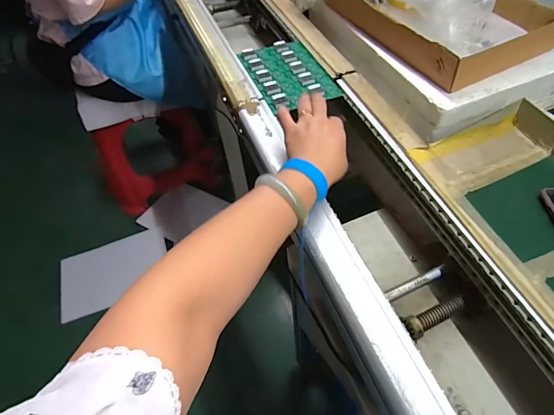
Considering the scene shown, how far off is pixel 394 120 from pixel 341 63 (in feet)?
0.577

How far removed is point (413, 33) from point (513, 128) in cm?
21.4

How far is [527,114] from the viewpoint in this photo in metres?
0.516

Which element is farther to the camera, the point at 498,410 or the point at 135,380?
the point at 498,410

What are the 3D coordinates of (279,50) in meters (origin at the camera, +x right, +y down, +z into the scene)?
(0.007, -0.295, 0.689)

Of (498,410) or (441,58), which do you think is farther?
(441,58)

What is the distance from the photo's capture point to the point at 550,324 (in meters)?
0.357

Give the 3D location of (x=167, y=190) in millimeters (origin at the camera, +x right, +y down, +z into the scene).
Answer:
(-413, -71, 1515)

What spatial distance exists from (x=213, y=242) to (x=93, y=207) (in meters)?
1.525

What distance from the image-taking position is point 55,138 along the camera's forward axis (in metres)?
1.564

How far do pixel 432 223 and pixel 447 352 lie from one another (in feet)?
0.535

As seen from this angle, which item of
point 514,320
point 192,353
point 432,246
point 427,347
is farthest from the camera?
point 432,246

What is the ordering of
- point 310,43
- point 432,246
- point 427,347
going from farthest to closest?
point 310,43 > point 432,246 > point 427,347

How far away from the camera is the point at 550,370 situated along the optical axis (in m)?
0.369

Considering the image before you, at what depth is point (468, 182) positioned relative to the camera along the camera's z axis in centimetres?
46.8

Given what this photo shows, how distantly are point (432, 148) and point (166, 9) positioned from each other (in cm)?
94.0

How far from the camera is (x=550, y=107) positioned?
63.5 centimetres

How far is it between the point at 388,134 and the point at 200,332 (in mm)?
385

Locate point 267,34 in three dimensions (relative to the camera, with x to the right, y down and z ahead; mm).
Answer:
(-19, -419, 887)

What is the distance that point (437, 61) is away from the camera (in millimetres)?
514

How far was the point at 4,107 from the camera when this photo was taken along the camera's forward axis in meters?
1.840

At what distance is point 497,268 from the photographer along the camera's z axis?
0.404m

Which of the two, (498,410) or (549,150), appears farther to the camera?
(549,150)
